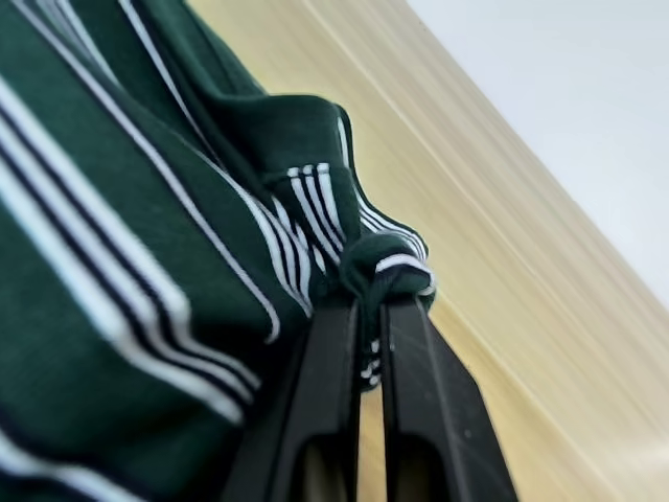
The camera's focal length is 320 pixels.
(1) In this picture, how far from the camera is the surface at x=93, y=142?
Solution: about 7.7 centimetres
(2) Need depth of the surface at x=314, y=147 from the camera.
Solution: about 11.8 centimetres
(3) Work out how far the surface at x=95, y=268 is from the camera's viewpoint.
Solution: about 6.7 centimetres
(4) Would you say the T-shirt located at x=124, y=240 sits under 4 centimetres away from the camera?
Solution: no
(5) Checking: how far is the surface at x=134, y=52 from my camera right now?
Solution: about 13.9 centimetres
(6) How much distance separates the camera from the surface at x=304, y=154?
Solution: about 11.7 centimetres
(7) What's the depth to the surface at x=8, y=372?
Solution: about 5.5 centimetres
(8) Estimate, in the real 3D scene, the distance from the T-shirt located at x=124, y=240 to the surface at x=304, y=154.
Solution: about 6.7 centimetres
